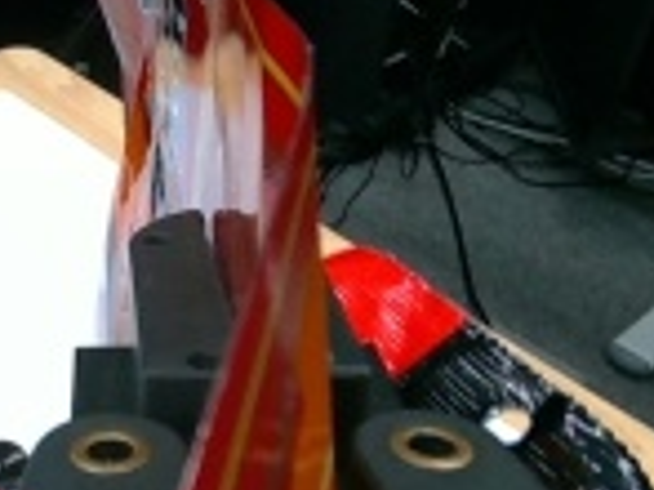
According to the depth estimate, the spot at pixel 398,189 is 6.1 feet from the camera.
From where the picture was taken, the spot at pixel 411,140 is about 6.4 feet away.
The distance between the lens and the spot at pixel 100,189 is 2.0 feet.
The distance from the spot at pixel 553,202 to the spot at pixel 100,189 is 4.7 feet.
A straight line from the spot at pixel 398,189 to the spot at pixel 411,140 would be 0.4 feet long.
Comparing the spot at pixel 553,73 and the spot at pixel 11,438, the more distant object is the spot at pixel 553,73.
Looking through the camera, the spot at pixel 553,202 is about 6.3 feet away.
